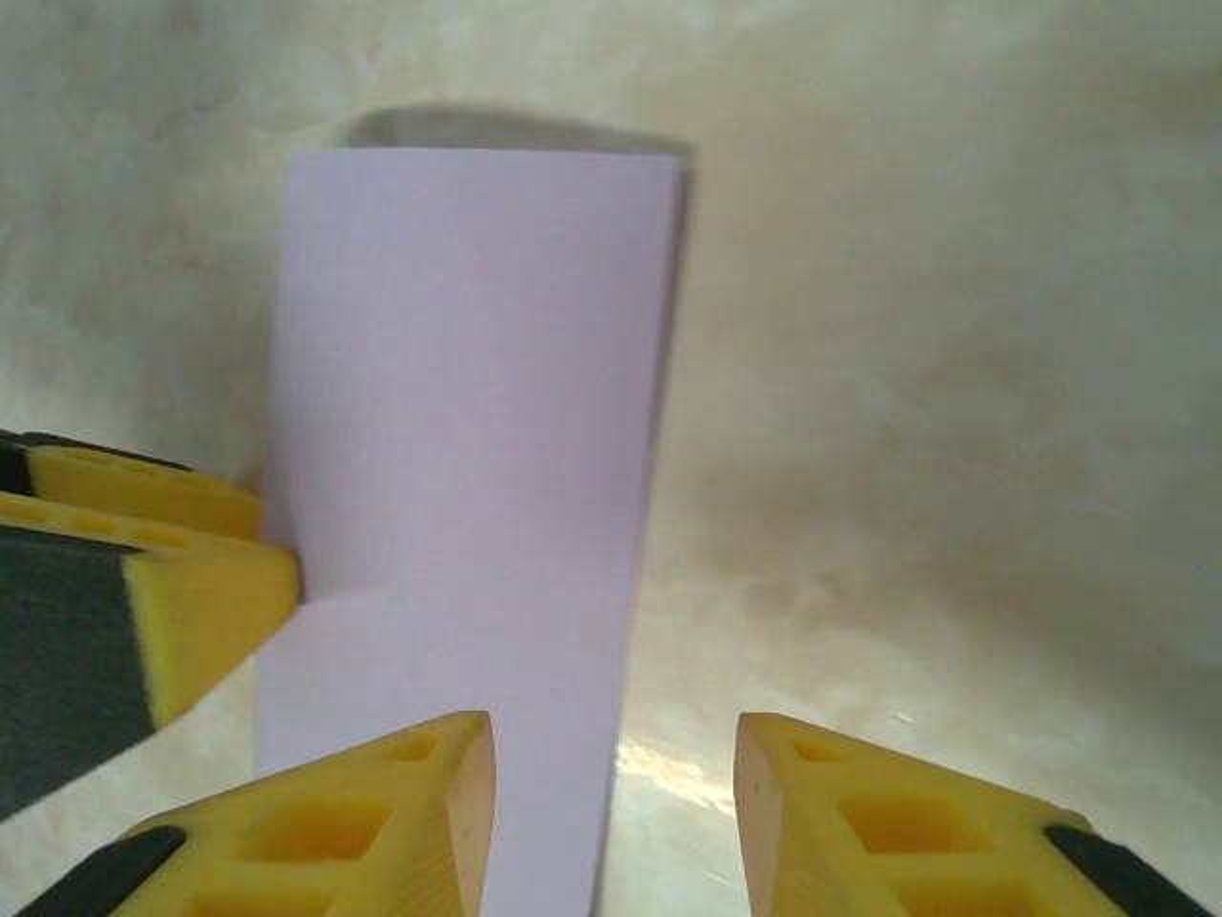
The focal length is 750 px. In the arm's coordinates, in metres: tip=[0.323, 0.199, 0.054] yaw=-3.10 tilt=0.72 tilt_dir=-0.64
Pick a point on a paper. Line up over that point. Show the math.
Paper: at (468, 440)
Spot straight below the gripper: (758, 665)
Gap right in the image ≈ -0.066 m
Gap up in the image ≈ 0.040 m
Image right, in the arm's axes = (cos(yaw), sin(yaw)) = (cos(-3.10), sin(-3.10)) = (-0.999, -0.042)
Image up, in the arm's axes = (-sin(yaw), cos(yaw)) = (0.042, -0.999)
Move = gap right · image right + gap up · image up = -0.066 · (-0.999, -0.042) + 0.040 · (0.042, -0.999) = (0.068, -0.037) m
Goal = tip + move = (0.323, 0.199) + (0.068, -0.037) = (0.391, 0.162) m
Length of the move = √(0.068² + (-0.037)²) = 0.077 m
Lined up before the move (within 0.02 m)? 0.077 ≥ 0.02, so no
